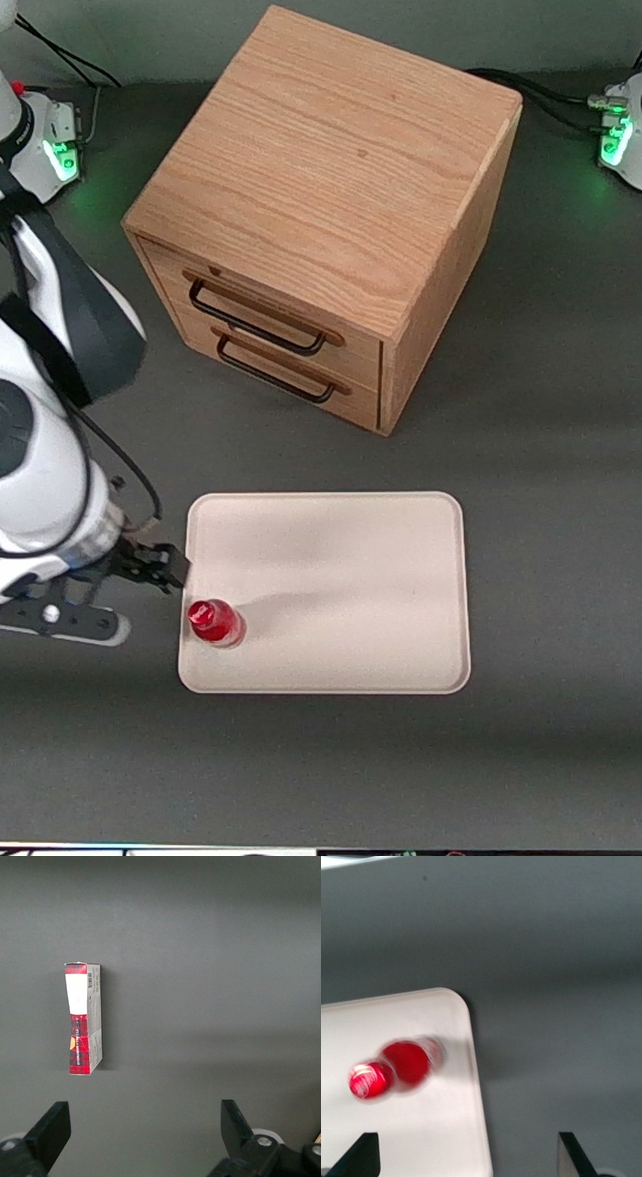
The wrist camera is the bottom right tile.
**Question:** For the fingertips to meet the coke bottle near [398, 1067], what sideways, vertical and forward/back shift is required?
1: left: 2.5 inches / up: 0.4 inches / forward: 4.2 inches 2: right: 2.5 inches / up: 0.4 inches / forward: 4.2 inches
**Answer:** 1: left: 2.5 inches / up: 0.4 inches / forward: 4.2 inches

